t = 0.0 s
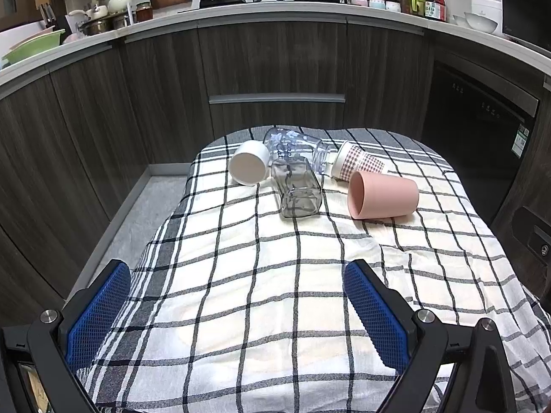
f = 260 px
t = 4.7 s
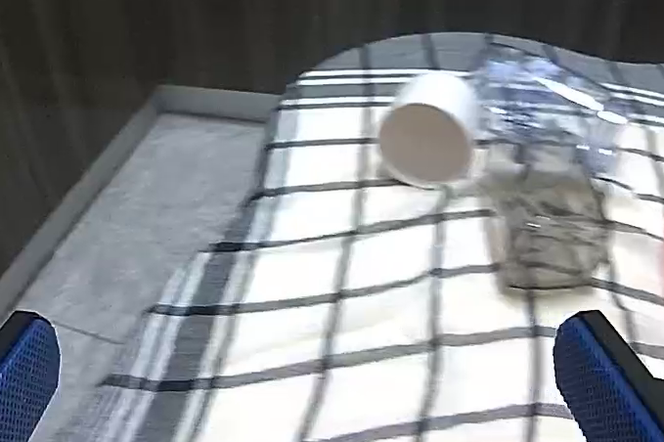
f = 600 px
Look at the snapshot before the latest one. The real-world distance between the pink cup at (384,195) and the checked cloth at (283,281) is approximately 19 centimetres.
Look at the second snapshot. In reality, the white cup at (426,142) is 7 centimetres wide.
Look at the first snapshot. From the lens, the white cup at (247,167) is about 45 centimetres away.
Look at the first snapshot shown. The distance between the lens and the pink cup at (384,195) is 33 centimetres.
